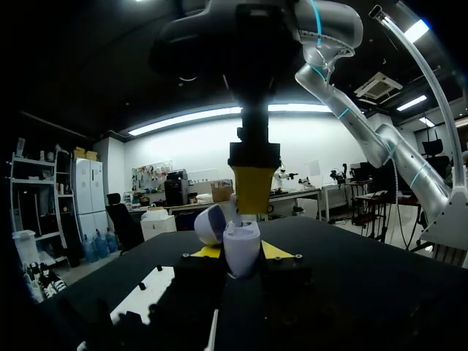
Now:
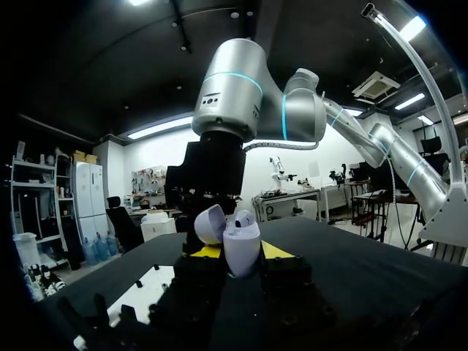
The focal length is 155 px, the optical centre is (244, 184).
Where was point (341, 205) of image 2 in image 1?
[341, 205]
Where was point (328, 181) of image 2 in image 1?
[329, 181]
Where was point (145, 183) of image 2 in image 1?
[146, 180]
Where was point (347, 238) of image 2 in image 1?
[348, 238]
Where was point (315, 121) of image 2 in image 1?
moved
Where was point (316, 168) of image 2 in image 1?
[317, 167]
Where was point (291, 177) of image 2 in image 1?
[292, 175]
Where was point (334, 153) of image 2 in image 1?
[335, 153]
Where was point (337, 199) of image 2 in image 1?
[337, 198]
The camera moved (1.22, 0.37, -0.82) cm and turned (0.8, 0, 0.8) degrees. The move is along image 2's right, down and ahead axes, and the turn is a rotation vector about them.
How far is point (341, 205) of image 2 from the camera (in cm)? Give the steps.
Match in image 1: (341, 205)
Lens distortion: too large to triangulate
Depth by eye ≈ 312.0 cm
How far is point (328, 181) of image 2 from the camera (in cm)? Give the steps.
Match in image 1: (329, 181)
Lens distortion: too large to triangulate
Depth by eye ≈ 313.8 cm
